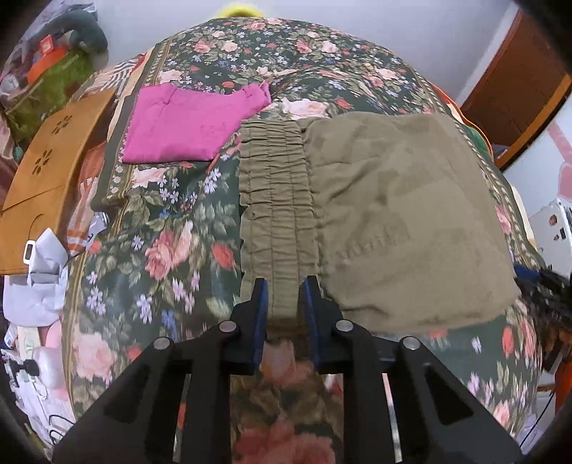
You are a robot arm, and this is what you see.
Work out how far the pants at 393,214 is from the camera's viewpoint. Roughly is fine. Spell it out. Fourteen centimetres.
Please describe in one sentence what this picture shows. A greyish-green garment lies spread on a surface covered with dark floral fabric, with a folded pink cloth nearby and black gripper fingers in the foreground.
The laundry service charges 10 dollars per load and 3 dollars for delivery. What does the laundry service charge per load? The laundry service charges 10 dollars per load.
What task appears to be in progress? Folding or arranging clothing
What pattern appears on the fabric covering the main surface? The fabric bears a floral pattern of flowers and leaves on a dark background.
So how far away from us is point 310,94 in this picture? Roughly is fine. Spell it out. Twenty-five centimetres.
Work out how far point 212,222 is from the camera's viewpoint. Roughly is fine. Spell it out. Sixteen centimetres.
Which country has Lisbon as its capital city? Portugal
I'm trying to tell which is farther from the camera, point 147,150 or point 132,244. Point 147,150.
